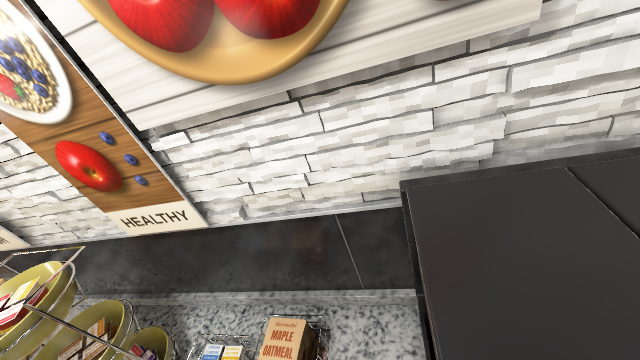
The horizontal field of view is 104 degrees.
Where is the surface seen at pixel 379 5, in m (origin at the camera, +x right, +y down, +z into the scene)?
(0.059, -0.174, 0.248)

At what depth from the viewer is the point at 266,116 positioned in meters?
0.368

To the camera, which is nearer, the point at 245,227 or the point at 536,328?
the point at 536,328

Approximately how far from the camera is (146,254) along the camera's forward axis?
2.264 ft

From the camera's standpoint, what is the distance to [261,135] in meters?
0.387

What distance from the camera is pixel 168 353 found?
630 millimetres

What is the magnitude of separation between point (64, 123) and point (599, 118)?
765 mm

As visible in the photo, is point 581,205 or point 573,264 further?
point 581,205

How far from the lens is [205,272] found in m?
0.707

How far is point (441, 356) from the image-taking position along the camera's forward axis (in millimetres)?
181

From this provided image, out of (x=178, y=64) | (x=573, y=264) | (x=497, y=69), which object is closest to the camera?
(x=573, y=264)

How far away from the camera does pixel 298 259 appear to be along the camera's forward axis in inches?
23.57

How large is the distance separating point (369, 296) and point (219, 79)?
574mm

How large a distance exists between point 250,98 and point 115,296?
3.287 ft

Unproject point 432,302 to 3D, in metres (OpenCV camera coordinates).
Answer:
(0.095, 0.103, 0.211)

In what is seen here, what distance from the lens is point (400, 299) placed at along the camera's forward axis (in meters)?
0.608

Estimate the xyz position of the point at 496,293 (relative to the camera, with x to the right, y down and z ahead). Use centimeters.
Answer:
(14.2, 9.2, 20.2)

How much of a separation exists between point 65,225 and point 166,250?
10.60 inches

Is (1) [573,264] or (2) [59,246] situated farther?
(2) [59,246]

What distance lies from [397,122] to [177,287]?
83.5 cm

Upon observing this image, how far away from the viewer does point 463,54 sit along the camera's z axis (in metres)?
0.292

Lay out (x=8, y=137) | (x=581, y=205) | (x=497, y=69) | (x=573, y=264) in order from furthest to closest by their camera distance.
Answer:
(x=8, y=137)
(x=497, y=69)
(x=581, y=205)
(x=573, y=264)

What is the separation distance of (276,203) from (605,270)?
413 millimetres
